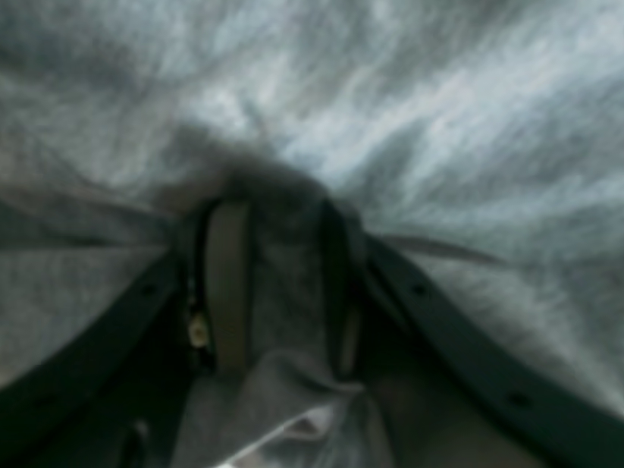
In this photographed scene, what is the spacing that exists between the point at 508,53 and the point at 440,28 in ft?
0.06

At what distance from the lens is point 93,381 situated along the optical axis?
0.06 m

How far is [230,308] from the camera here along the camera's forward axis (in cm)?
9.2

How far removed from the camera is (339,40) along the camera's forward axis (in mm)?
100

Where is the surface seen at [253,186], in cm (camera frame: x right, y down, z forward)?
(-1.5, -1.2, 10.8)

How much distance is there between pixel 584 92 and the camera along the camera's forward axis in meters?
0.10

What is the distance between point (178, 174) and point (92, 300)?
1.64 inches

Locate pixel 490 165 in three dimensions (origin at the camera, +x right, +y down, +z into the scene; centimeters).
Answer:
(4.4, -1.7, 10.7)

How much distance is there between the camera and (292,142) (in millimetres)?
102

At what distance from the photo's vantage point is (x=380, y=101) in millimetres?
101

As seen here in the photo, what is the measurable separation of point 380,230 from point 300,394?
46 mm

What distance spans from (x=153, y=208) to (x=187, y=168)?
0.57 inches

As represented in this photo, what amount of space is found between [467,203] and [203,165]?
0.07 m

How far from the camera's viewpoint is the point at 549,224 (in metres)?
0.11

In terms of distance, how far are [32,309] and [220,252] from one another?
0.06m

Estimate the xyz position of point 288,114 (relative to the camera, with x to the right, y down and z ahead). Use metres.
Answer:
(-0.006, -0.029, 0.101)

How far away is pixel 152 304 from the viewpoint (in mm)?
77

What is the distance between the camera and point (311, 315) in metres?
0.11
